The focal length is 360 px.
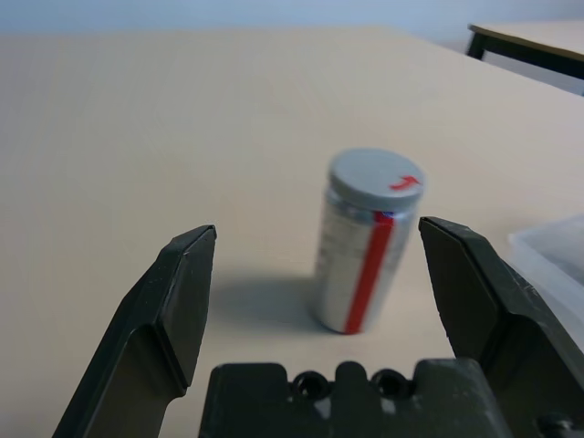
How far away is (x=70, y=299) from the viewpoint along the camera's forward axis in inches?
8.72

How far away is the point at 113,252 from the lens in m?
0.258

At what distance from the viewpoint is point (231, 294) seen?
0.245 m

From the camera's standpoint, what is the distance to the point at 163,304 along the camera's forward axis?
82mm

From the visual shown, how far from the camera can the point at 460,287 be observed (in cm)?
9.6

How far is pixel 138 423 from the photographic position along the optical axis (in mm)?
76

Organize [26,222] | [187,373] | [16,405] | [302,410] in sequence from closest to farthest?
1. [302,410]
2. [187,373]
3. [16,405]
4. [26,222]

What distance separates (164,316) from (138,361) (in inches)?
0.42

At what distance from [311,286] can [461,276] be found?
0.169 m

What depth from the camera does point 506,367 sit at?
0.080 m

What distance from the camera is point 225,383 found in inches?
2.44

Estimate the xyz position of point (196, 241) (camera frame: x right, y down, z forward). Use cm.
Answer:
(-2.8, 0.6, 10.6)

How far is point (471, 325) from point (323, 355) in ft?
0.461

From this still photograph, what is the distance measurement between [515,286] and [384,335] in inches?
6.43

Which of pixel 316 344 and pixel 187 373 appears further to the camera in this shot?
pixel 316 344

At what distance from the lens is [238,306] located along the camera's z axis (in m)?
0.238

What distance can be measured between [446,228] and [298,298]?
0.158 meters

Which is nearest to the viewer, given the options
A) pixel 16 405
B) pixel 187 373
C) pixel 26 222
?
pixel 187 373

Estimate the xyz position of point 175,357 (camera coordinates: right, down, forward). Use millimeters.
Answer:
(-27, 32, 84)

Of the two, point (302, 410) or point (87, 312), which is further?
point (87, 312)

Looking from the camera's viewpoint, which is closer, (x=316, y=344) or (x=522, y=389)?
(x=522, y=389)

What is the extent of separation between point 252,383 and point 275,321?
0.572ft

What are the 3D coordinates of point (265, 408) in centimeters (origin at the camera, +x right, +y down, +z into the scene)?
(-0.4, 3.0, 5.8)
